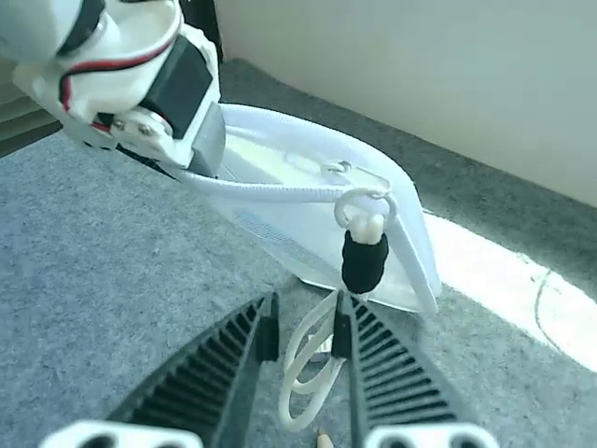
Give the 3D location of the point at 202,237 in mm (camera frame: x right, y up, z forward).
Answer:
(-106, -13, 420)

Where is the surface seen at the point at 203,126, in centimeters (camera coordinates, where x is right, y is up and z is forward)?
(-4.4, 4.1, 17.7)

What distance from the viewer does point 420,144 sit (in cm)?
51.9

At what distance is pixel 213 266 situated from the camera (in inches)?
15.40

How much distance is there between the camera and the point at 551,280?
0.361 metres

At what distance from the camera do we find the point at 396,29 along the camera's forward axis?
0.474 meters

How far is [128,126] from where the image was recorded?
156 millimetres

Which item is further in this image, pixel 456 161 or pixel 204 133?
pixel 456 161

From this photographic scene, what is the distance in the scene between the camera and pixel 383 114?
0.553 m

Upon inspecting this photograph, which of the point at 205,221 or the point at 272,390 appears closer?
the point at 272,390

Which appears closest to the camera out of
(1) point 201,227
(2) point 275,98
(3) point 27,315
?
(3) point 27,315

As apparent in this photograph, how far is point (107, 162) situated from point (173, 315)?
263mm

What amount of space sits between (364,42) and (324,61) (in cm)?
7.8

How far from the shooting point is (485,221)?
416mm

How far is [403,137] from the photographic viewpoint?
53.1 centimetres

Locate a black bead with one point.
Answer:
(364, 262)

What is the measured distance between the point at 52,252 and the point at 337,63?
40.6cm

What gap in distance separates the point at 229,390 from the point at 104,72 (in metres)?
0.114
